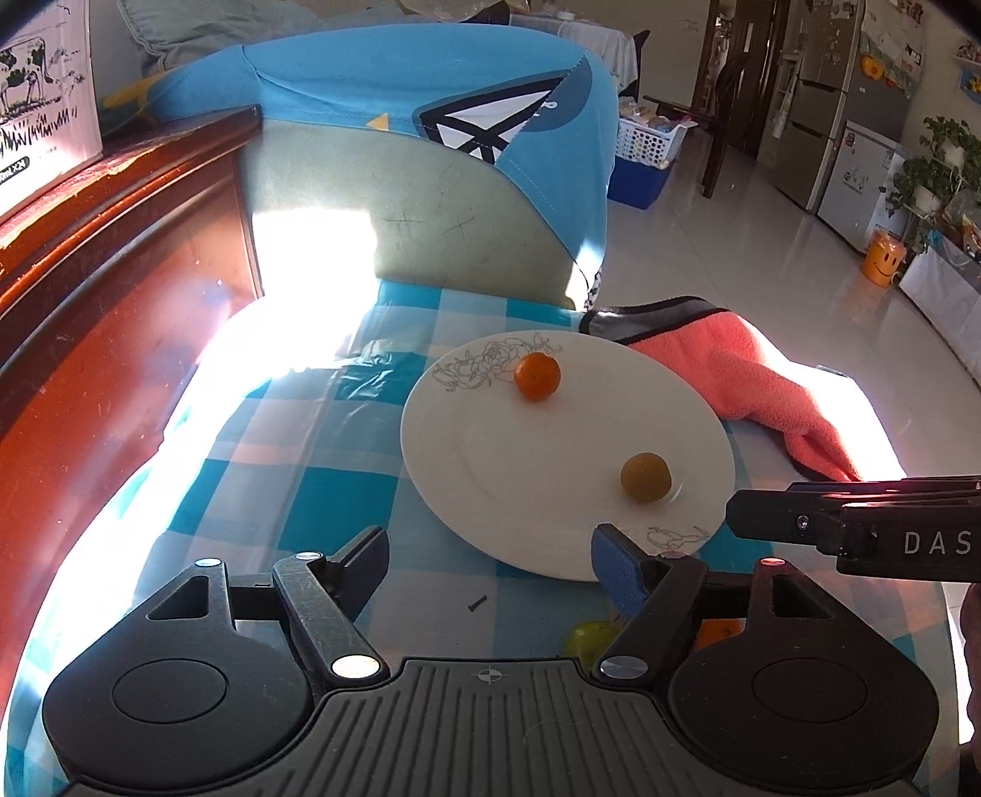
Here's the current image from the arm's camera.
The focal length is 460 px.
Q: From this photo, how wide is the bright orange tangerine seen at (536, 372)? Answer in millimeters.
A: about 30mm
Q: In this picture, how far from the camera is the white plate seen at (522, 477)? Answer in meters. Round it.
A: about 0.26m
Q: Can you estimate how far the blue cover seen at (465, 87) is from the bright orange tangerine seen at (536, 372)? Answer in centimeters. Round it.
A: about 22cm
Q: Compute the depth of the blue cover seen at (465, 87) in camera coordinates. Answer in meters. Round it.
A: about 0.27m
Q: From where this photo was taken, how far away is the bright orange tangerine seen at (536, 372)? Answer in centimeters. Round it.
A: about 29cm
